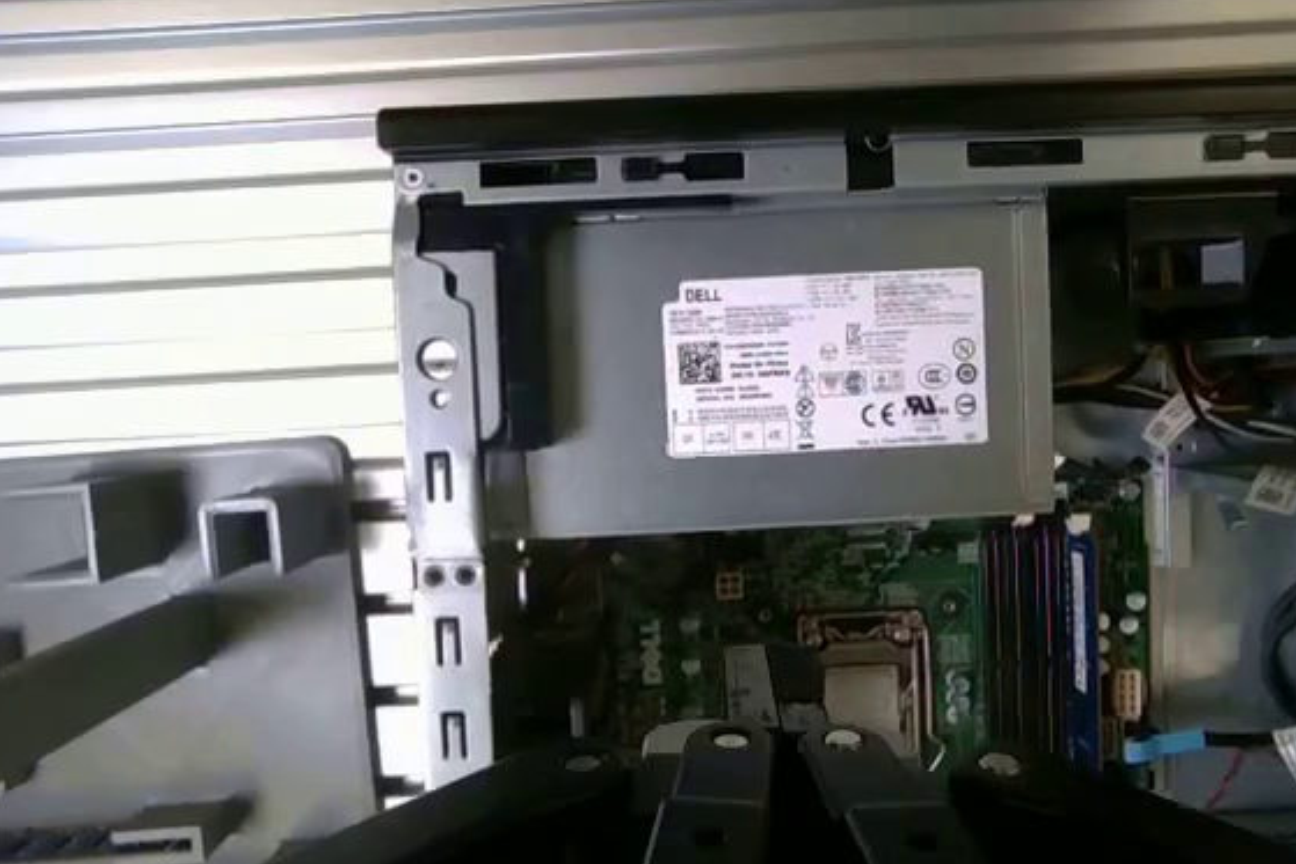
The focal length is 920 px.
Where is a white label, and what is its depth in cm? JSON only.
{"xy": [831, 360], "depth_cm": 22.2}
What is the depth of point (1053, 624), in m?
0.359
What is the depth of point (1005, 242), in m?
0.221
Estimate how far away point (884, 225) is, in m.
0.221
